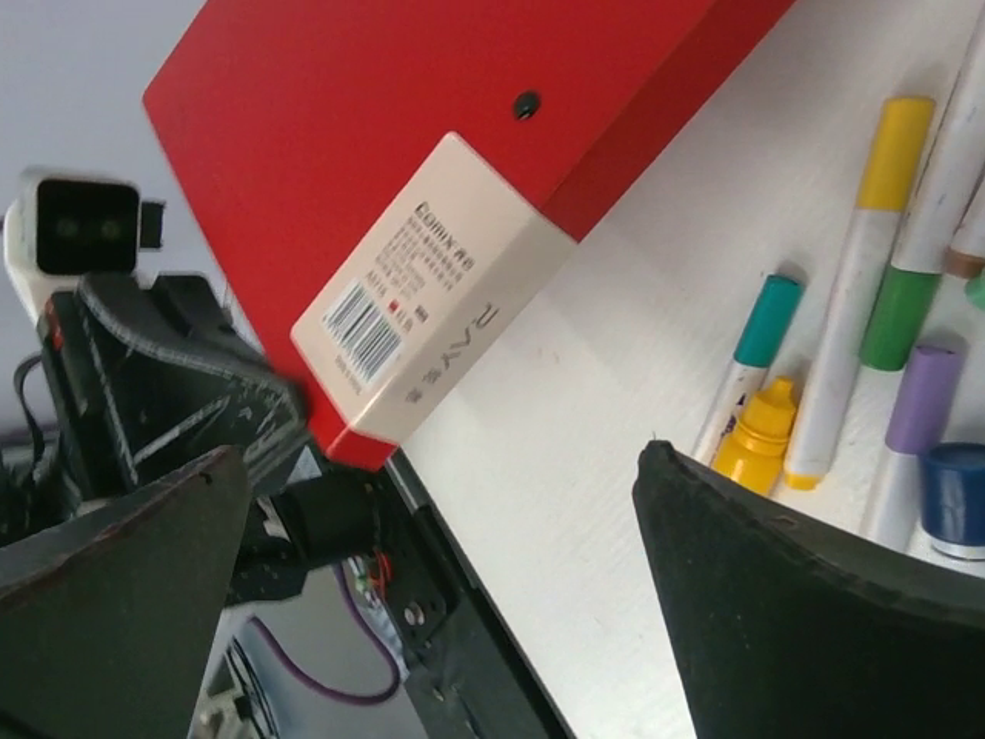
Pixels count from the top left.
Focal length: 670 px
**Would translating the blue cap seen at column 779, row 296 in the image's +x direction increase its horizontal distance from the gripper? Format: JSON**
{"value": true}

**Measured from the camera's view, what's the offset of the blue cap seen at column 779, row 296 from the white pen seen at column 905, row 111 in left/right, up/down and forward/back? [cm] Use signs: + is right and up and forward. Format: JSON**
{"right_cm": -1.6, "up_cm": -4.6, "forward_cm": 3.7}

